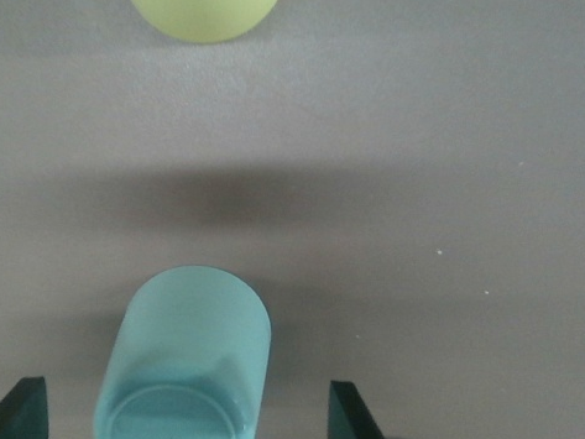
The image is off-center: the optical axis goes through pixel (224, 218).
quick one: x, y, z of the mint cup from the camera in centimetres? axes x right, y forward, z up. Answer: -1.3, 15.9, -6.1
